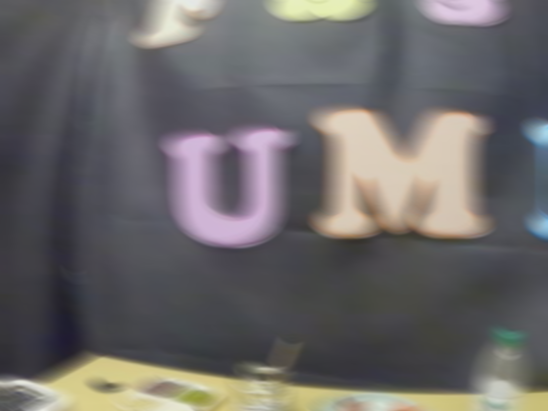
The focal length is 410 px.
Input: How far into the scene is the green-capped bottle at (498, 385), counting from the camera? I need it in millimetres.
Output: 450 millimetres
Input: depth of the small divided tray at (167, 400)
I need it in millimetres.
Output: 667 millimetres
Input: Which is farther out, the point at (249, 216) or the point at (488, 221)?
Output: the point at (249, 216)
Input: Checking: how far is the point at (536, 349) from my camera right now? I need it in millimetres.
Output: 696 millimetres
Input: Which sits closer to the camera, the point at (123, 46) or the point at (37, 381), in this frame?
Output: the point at (37, 381)
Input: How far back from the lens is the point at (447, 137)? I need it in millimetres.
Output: 804 millimetres
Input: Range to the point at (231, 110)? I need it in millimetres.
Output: 975 millimetres
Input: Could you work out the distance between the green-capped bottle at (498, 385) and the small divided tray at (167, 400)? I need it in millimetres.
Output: 581 millimetres
